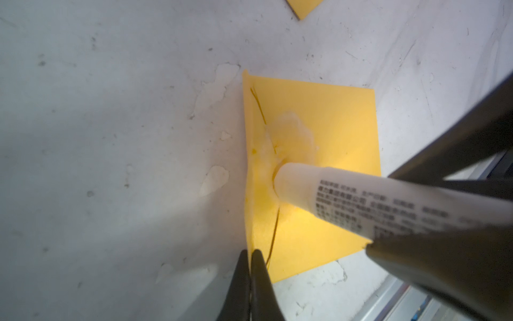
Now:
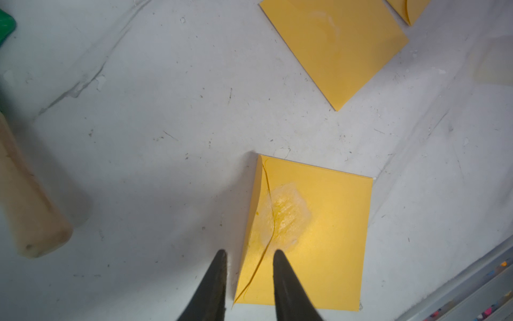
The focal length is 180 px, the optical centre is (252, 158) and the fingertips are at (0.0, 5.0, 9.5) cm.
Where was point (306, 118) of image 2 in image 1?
[261, 24]
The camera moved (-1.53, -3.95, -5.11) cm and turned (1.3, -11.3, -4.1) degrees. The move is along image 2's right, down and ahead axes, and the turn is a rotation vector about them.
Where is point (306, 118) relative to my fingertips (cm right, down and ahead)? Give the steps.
In image 1: (261, 24)
Lens distortion: small
With the camera's turn undone = (261, 24) rotated by (-1.3, 11.3, 4.1) degrees = (307, 28)
Disparity in y = 28 - 118 = -90 px
Pixels from centre = 28 - 158 = -130 px
Depth = (focal length * move down - pixels from centre * move ahead) / disparity = (180 * (-3.95) - (-130) * (-5.11)) / (-90) = (-711 - 664.3) / (-90) = -1375.3 / (-90) = 15.3 cm
Right of the camera ≈ 4.6 cm
Down from the camera ≈ -3.2 cm
Offset = (right, down, depth) - fingertips = (4.6, -3.2, 15.3) - (0.0, 5.0, 9.5) = (4.6, -8.2, 5.8) cm
Would the fingertips close on that exact spot? no
